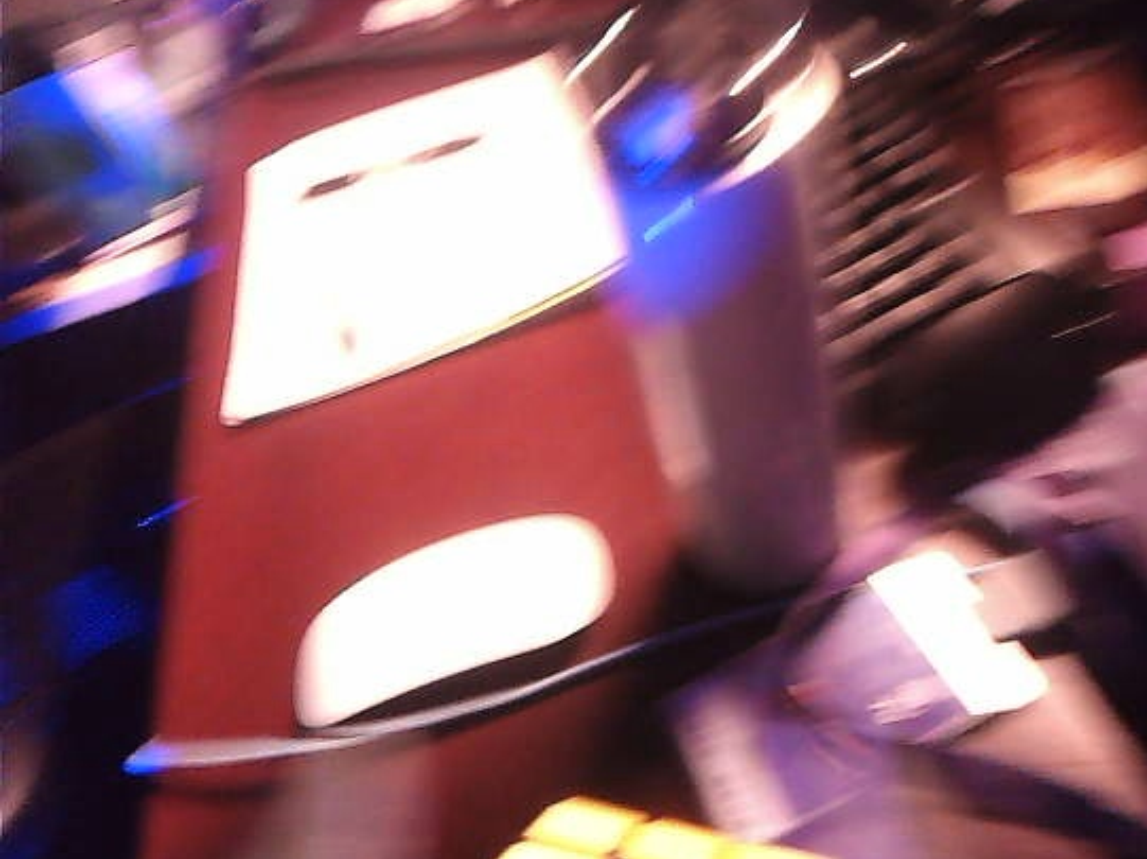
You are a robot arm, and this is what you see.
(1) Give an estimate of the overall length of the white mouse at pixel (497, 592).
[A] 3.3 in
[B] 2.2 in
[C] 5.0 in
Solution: [C] 5.0 in
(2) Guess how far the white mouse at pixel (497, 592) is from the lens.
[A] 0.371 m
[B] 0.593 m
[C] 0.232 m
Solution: [A] 0.371 m
